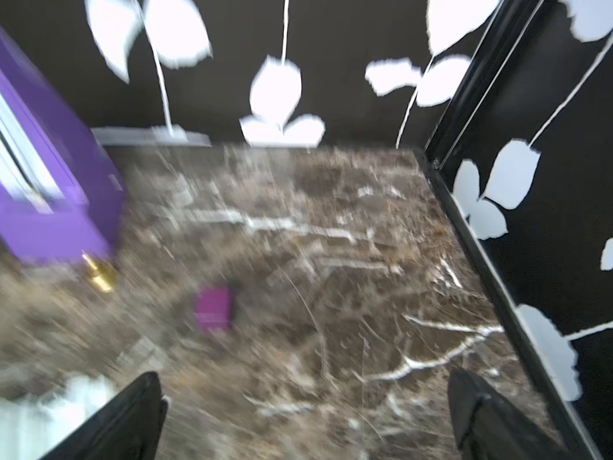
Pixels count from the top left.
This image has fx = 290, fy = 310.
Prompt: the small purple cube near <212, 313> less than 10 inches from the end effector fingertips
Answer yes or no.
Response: Yes

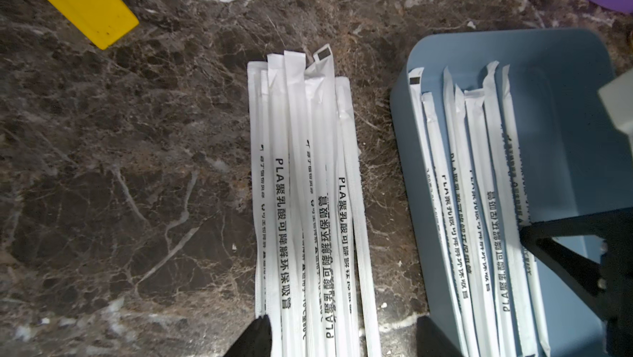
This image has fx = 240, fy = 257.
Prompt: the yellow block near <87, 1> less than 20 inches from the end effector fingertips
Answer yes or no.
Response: Yes

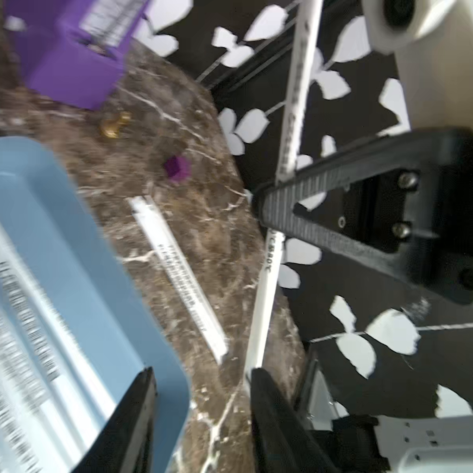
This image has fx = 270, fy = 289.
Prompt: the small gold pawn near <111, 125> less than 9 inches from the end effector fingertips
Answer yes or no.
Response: No

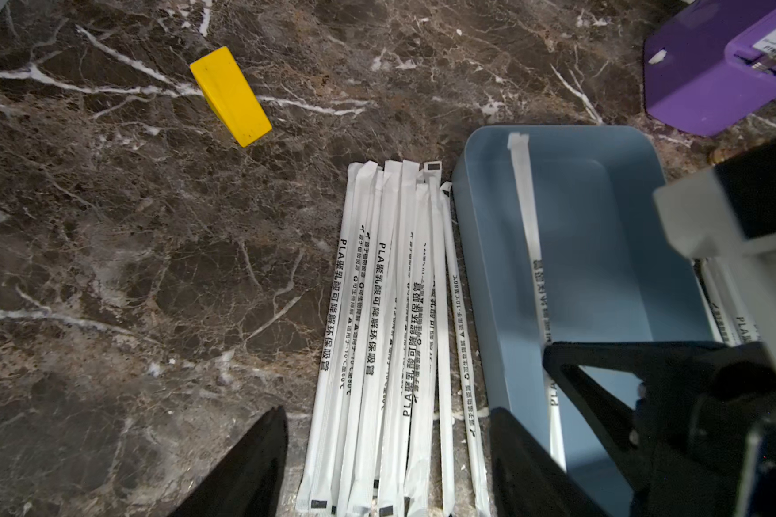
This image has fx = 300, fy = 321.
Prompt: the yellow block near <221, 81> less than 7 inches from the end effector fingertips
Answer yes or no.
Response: No

